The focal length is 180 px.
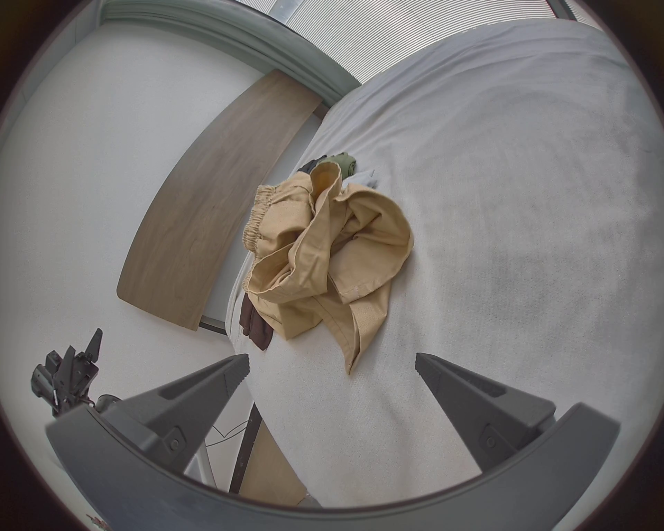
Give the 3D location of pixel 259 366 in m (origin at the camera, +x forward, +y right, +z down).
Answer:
(0.320, -0.145, 0.203)

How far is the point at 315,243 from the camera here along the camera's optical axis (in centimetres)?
18.0

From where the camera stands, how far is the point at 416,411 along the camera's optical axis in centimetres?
11.0

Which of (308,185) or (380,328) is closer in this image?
(380,328)

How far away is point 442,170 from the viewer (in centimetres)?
18.3

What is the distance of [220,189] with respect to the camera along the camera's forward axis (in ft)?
2.186

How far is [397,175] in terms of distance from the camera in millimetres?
243

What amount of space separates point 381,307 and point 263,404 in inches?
11.13

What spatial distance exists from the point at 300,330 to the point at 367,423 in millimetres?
152

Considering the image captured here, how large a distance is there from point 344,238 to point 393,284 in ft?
0.265

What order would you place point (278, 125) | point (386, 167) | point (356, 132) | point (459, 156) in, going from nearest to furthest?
point (459, 156) < point (386, 167) < point (356, 132) < point (278, 125)

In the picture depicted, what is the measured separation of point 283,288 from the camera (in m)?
0.177

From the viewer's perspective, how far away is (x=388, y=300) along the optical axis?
0.592 feet

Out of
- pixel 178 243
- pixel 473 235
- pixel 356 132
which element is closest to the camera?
pixel 473 235

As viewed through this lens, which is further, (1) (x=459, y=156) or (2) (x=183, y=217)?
(2) (x=183, y=217)

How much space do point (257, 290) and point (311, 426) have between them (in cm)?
18.3

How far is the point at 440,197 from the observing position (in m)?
0.176

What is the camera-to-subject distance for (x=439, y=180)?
184 mm

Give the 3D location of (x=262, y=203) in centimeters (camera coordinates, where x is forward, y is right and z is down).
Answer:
(24.1, -9.8, -8.9)

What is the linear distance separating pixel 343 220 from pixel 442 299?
130 mm

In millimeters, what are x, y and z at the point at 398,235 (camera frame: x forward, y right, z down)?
(173, 68, -31)

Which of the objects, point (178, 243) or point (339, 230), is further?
point (178, 243)

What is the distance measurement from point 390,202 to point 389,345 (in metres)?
0.135
